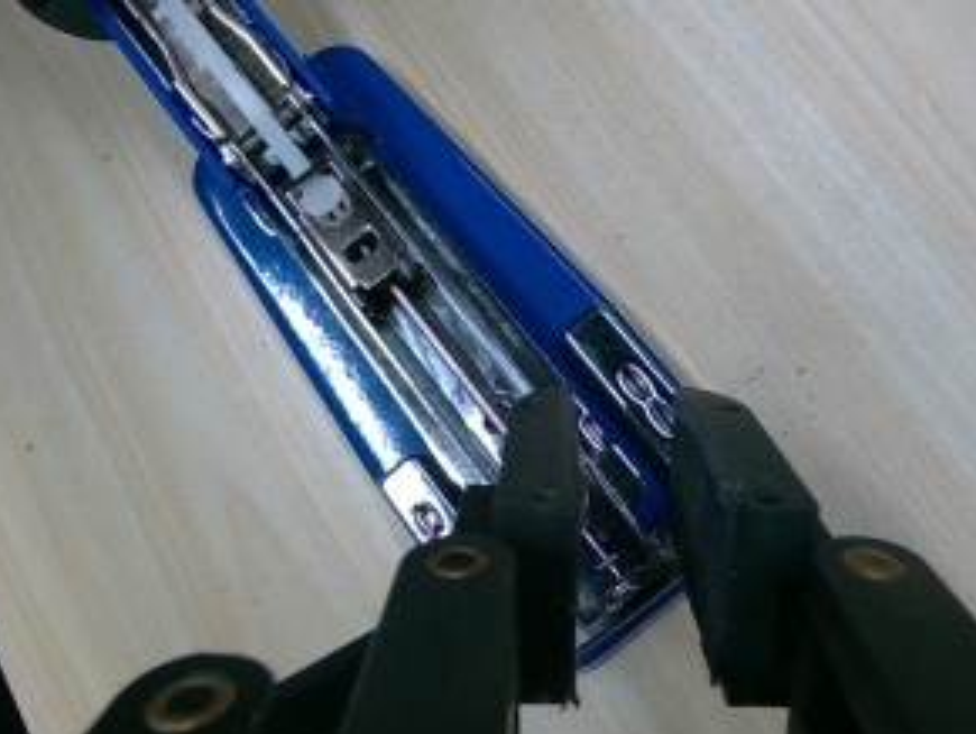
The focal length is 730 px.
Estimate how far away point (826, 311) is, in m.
0.142
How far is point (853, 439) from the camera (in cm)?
13.8
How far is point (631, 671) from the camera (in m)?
0.138
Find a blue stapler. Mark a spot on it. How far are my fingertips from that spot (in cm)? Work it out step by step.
Where the fingertips would meet: at (619, 446), depth ≈ 11.2 cm
Blue stapler: at (435, 311), depth ≈ 12.9 cm
Forward = object depth − fingertip depth = 12.9 − 11.2 = 1.7 cm
Right of the fingertips ≈ -3.1 cm
Down from the fingertips ≈ -2.3 cm
Straight-line distance = √(forward² + right² + down²) = √(1.7² + (-3.1)² + (-2.3)²) = 4.2 cm
